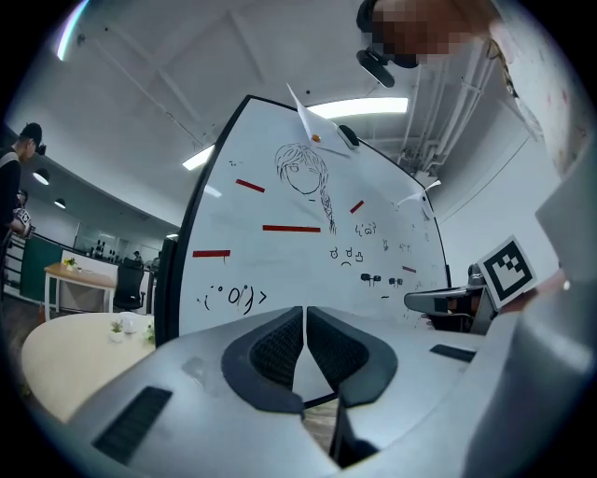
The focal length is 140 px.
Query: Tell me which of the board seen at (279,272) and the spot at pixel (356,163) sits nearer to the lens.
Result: board seen at (279,272)
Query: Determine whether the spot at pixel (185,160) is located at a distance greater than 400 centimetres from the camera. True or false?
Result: false
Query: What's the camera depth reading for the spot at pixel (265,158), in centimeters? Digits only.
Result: 31.4
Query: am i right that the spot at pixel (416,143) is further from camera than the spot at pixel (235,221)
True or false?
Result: true
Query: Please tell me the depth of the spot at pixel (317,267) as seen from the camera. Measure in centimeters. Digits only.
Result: 28.8
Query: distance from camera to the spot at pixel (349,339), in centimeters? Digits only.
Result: 6.5
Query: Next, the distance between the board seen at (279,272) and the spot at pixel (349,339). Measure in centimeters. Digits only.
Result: 20.0
